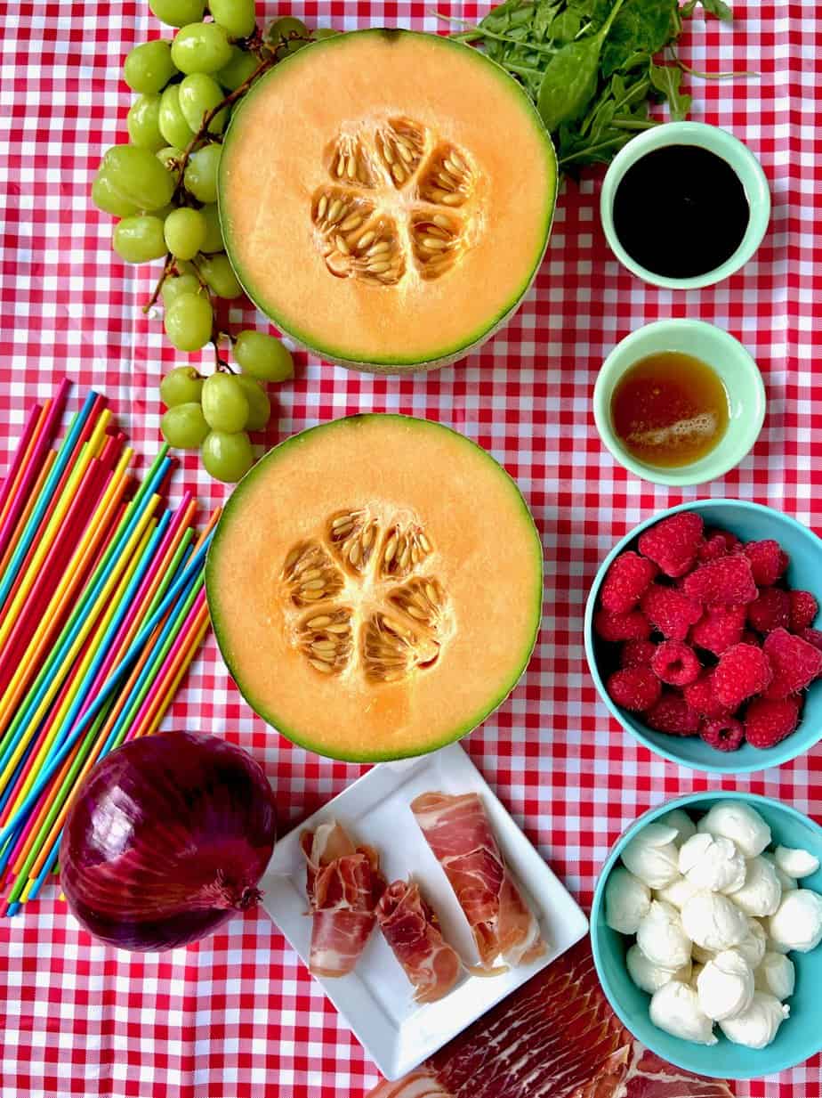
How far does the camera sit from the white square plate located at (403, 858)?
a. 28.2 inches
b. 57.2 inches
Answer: a
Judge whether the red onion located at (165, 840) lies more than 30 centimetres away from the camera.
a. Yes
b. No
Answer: a
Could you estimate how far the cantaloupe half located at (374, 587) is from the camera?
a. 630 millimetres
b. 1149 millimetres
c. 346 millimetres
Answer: a
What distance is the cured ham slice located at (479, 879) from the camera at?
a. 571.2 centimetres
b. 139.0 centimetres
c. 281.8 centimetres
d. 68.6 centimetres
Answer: d
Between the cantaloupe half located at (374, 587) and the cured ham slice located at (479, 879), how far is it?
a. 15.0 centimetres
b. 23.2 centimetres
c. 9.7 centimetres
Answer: a
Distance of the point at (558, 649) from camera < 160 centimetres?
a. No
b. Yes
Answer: b
